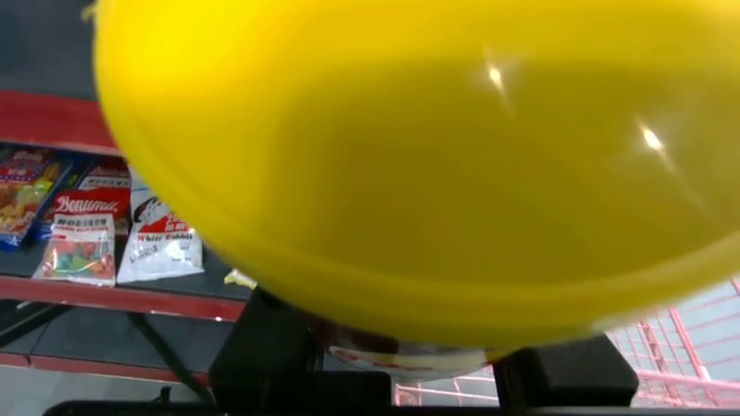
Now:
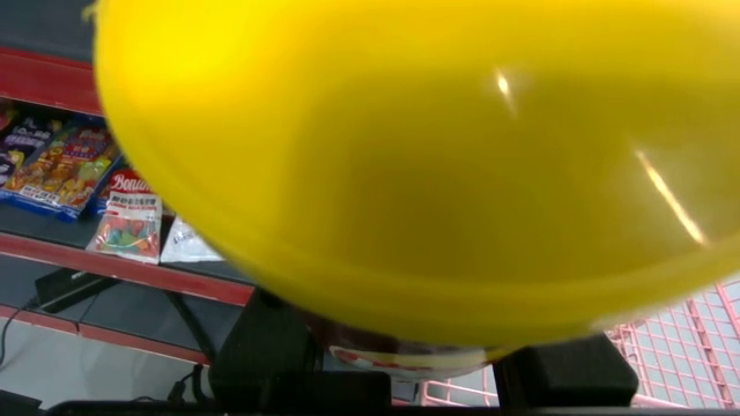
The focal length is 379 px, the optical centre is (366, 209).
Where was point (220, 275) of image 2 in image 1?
[184, 291]
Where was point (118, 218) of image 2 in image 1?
[66, 242]
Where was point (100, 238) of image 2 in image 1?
[47, 264]
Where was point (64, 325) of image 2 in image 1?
[13, 359]
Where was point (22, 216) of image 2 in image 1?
out of view
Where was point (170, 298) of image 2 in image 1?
[131, 319]
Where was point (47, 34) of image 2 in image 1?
out of view
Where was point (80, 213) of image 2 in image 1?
[21, 240]
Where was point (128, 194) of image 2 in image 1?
[76, 216]
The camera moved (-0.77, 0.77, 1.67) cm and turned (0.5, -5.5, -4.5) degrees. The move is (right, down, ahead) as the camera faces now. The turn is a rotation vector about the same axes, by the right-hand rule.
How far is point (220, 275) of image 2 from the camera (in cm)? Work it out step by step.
In image 1: (184, 291)
Lens distortion: small
Corrected for the turn = (184, 291) rotated by (-0.5, 5.5, 4.5) degrees = (221, 278)
Disparity in y = 278 − 275 = 3 px, too small to triangulate
Depth by eye ≈ 64.0 cm
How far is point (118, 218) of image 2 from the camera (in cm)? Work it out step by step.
In image 1: (66, 242)
Lens distortion: small
Corrected for the turn = (66, 242) rotated by (-0.5, 5.5, 4.5) degrees = (119, 222)
Disparity in y = 222 − 218 = 4 px, too small to triangulate
Depth by eye ≈ 65.8 cm
